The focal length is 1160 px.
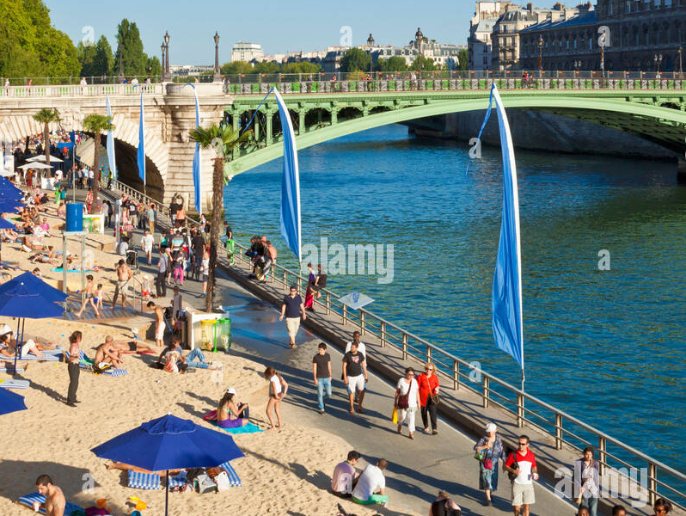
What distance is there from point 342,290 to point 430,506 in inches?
985

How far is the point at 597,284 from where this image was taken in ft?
136

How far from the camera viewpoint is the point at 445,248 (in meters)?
49.2

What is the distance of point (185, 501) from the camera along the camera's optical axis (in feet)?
50.8

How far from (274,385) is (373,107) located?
1574 inches

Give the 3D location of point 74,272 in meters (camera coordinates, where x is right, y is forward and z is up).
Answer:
(-7.72, 33.38, -0.41)

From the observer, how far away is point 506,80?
195 feet

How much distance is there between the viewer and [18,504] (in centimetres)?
1522

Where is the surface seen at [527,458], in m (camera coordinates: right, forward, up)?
(2.29, 14.35, -2.50)

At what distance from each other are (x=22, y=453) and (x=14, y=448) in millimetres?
309

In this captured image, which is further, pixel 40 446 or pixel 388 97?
pixel 388 97

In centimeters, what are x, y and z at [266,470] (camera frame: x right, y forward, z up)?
(-110, 1675, -309)

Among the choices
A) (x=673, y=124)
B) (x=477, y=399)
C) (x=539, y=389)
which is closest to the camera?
(x=477, y=399)

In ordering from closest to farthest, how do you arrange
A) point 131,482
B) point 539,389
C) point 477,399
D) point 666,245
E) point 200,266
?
point 131,482
point 477,399
point 539,389
point 200,266
point 666,245

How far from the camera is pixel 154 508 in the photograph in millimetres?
15326

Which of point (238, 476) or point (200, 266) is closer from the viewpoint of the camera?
point (238, 476)

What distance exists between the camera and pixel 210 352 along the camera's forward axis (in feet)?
79.4

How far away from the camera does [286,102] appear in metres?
52.9

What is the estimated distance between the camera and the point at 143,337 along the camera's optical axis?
25.8 metres

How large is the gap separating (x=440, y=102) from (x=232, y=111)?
10.4 m

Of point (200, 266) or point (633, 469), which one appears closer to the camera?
point (633, 469)

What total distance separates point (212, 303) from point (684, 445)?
37.6 feet

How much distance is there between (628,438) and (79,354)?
444 inches
